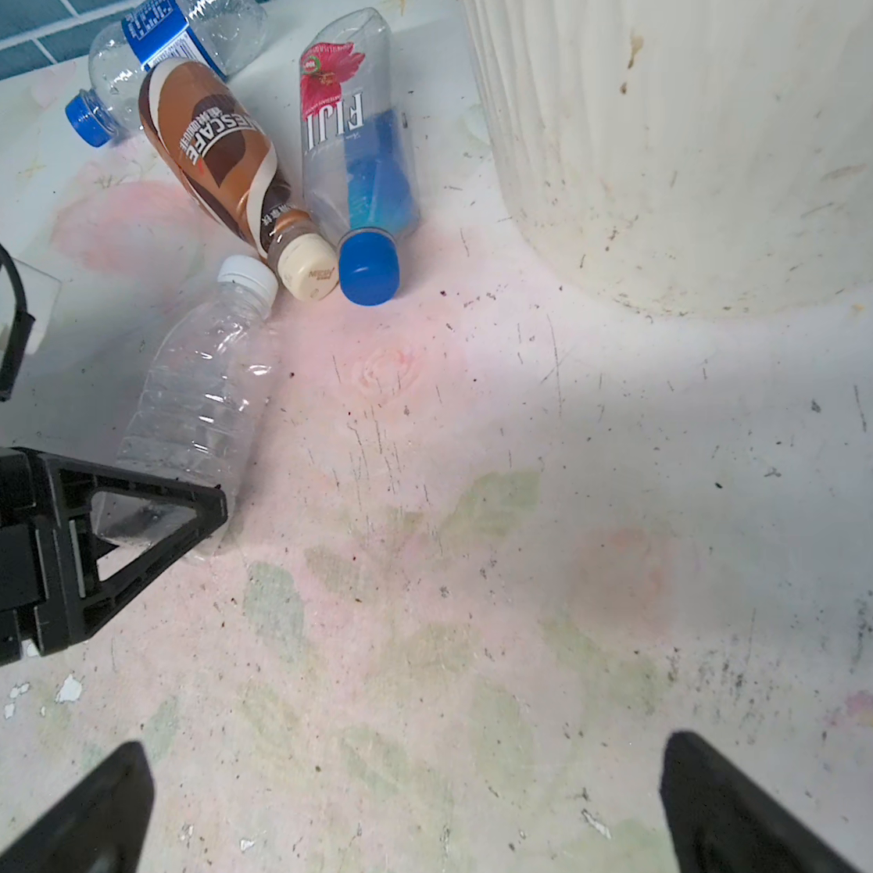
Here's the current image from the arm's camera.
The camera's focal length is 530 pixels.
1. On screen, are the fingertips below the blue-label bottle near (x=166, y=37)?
yes
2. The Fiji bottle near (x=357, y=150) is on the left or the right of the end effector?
left
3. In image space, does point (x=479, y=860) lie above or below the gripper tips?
below
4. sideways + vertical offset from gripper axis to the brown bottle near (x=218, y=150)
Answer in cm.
10 left, 10 up
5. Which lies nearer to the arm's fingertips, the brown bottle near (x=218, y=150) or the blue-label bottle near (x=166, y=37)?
brown bottle
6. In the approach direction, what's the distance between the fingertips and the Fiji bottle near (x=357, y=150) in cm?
24
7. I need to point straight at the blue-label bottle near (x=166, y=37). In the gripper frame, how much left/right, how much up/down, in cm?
15 left, 17 up
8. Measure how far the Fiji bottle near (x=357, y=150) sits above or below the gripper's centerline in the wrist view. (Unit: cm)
10 up
